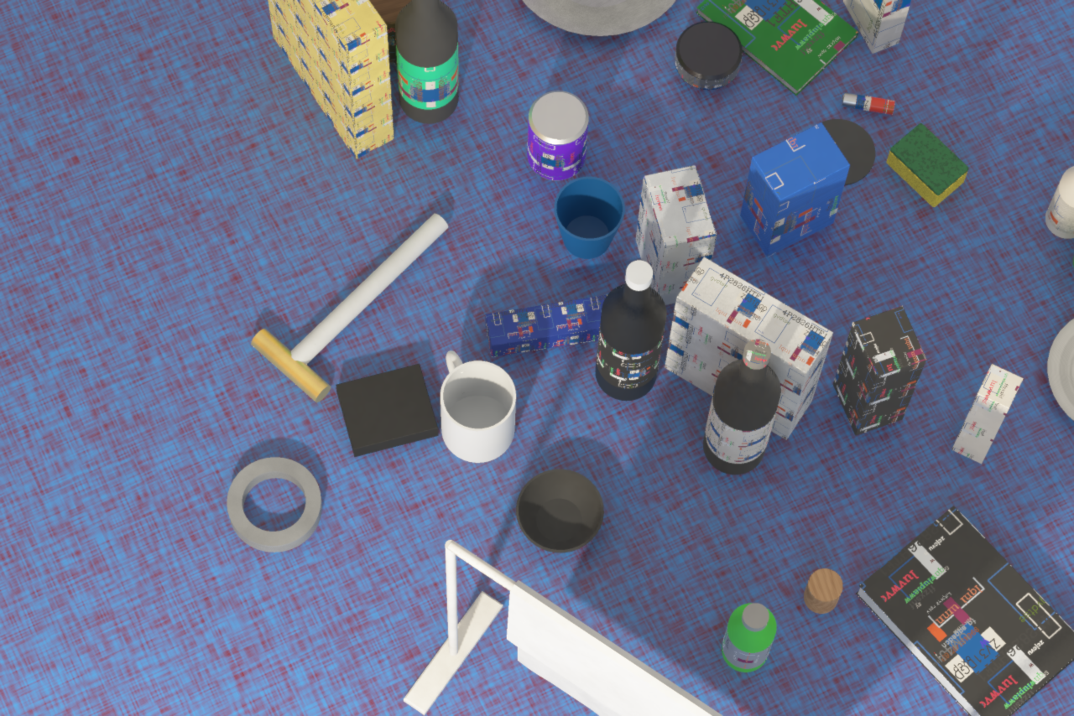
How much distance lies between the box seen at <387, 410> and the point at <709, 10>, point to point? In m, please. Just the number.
0.69
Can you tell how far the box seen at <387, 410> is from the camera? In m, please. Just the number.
3.32
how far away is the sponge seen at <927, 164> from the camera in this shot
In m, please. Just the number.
3.44
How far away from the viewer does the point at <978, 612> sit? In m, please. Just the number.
3.23
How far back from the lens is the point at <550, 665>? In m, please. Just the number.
2.96
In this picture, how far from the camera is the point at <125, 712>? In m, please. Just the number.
3.20
